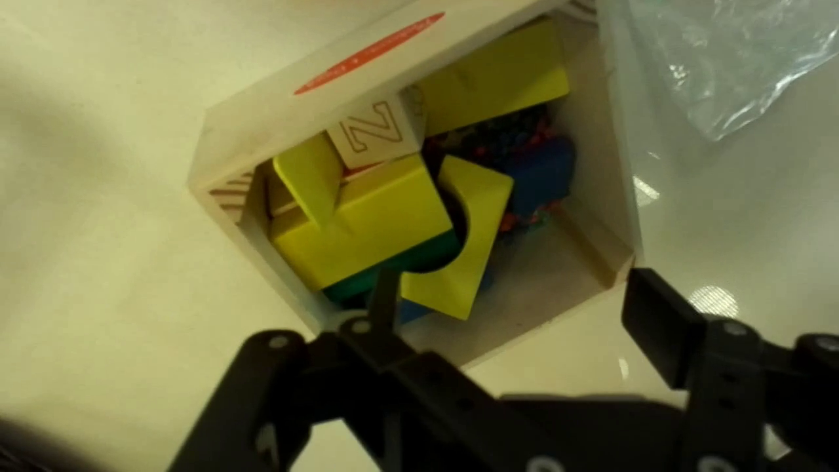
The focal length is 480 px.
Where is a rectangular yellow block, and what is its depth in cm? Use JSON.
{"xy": [508, 77], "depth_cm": 17.8}
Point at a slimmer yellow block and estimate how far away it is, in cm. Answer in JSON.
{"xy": [391, 215], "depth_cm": 16.8}
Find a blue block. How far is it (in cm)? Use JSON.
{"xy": [540, 171], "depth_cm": 20.4}
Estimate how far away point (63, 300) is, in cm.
20.8
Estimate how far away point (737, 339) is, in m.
0.113
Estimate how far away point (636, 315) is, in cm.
15.4
